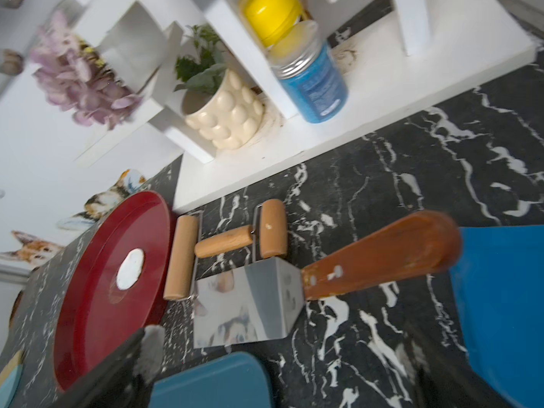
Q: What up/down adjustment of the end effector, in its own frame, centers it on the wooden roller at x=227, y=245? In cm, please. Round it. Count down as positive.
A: 11
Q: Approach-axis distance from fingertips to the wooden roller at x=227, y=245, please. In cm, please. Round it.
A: 19
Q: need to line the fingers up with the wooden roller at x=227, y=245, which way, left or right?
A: left
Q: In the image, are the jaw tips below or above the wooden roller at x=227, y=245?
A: below
